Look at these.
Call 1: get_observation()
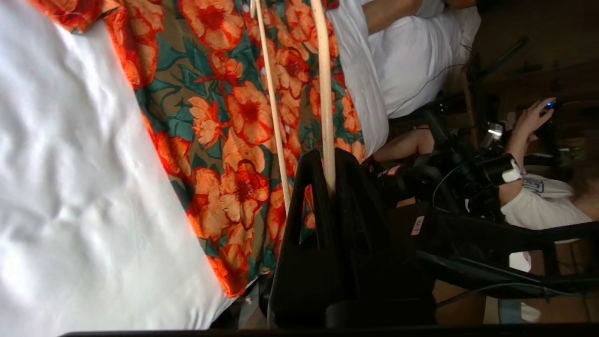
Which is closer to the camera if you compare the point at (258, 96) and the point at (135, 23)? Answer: The point at (135, 23)
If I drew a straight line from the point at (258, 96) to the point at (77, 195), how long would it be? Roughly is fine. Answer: 30cm
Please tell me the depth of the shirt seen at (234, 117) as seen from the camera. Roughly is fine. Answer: 45cm
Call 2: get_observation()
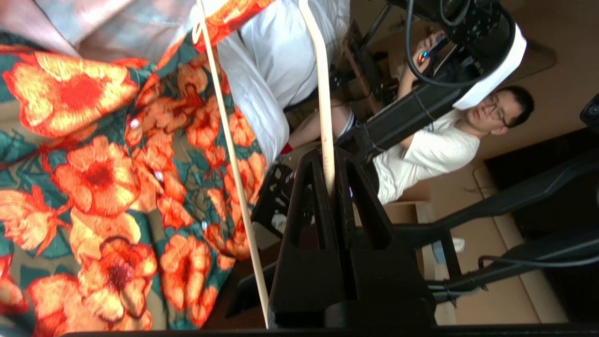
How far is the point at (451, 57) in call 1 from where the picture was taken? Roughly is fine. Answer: 145cm
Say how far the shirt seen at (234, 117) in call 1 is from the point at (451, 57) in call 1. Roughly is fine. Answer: 139cm
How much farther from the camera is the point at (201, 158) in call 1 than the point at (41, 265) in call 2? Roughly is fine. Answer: 10cm
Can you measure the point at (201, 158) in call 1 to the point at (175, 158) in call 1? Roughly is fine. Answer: 4cm
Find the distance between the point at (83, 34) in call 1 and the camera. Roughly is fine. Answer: 32cm
